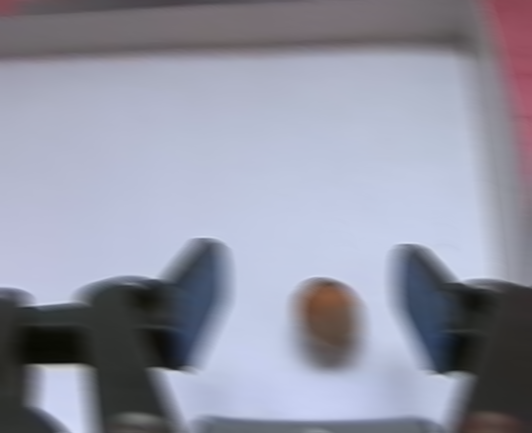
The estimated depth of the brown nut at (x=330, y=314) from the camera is 185 mm.
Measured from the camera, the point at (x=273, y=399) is 185 mm away.
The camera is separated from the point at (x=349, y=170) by 242 mm.
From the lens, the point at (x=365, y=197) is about 231 mm away.
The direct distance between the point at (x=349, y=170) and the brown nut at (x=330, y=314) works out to 76 mm.
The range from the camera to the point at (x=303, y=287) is 210 mm.
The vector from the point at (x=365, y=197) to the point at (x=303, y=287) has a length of 46 mm.
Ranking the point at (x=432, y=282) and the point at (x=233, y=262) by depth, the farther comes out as the point at (x=233, y=262).
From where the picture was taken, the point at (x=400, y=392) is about 179 mm away.
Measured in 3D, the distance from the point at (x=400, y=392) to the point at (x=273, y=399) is 39 mm.
